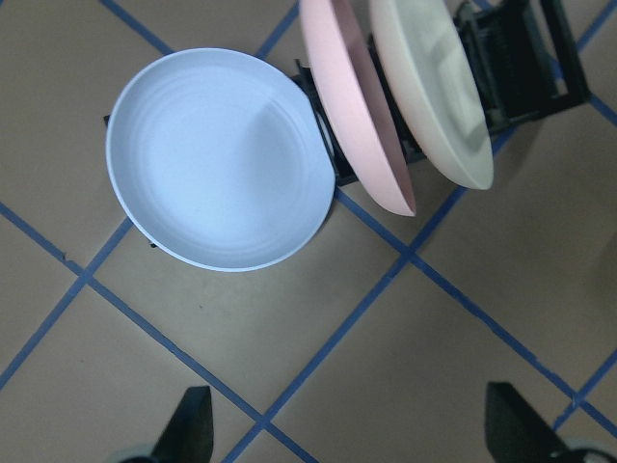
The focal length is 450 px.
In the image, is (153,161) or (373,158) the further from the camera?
(153,161)

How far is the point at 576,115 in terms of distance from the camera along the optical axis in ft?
1.380

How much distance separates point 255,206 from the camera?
42.0 centimetres

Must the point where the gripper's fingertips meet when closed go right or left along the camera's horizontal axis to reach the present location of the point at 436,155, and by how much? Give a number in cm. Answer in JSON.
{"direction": "right", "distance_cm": 6.7}

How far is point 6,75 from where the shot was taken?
42.2 centimetres

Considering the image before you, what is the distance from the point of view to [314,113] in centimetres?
39.3

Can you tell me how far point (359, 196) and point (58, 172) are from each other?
292 millimetres

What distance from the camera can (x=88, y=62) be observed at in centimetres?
42.0

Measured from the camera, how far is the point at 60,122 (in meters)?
0.426

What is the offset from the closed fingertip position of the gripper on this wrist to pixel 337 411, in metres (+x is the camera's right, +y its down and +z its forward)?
(0.014, 0.125, 0.291)

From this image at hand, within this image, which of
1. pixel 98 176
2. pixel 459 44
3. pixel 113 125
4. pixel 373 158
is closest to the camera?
pixel 373 158

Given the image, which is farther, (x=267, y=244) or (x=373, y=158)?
(x=267, y=244)

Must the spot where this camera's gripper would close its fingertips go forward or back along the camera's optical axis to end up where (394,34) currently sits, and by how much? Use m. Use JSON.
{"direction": "forward", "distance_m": 0.101}

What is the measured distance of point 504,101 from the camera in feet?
1.225

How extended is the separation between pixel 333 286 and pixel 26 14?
38.9 centimetres

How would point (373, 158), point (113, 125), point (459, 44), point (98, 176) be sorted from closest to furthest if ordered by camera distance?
1. point (373, 158)
2. point (459, 44)
3. point (113, 125)
4. point (98, 176)

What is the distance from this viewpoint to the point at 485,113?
1.225 ft

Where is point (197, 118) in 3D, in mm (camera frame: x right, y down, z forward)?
(-107, -104, 413)

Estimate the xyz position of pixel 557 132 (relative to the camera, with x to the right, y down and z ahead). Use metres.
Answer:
(0.232, -0.093, 0.422)

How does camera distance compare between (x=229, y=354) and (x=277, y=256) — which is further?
(x=229, y=354)

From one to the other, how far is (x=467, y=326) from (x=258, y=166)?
10.12 inches

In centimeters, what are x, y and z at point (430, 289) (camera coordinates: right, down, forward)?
(11.6, 5.8, 43.9)

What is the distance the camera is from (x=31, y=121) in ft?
1.396

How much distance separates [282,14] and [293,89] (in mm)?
77

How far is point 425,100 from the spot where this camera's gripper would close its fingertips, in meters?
0.179

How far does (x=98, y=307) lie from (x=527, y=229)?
429 millimetres

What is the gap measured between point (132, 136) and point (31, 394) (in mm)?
286
